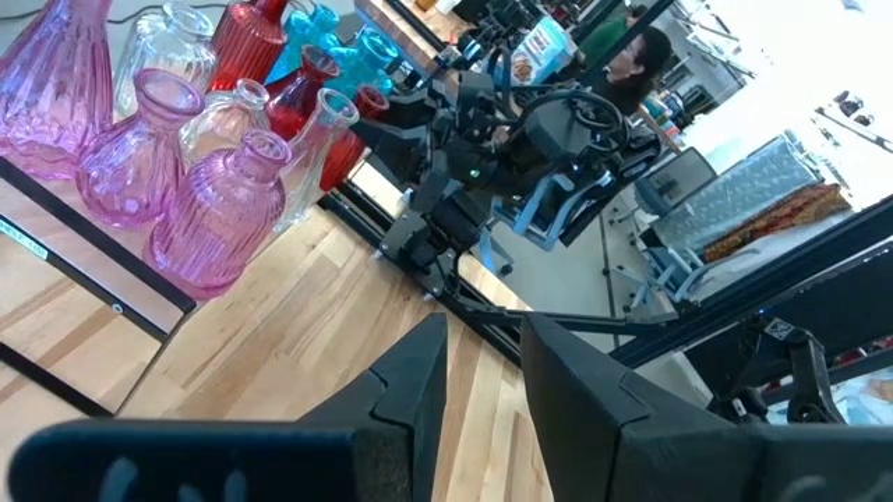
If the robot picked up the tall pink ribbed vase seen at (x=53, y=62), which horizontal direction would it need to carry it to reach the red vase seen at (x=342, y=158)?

right

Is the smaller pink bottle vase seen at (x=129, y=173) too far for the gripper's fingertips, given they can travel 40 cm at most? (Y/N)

N.

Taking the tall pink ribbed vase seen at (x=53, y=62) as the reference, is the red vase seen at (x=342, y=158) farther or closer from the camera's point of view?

farther

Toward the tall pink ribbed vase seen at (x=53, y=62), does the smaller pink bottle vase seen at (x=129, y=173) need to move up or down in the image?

up

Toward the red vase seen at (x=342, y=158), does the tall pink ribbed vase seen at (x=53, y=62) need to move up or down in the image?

down

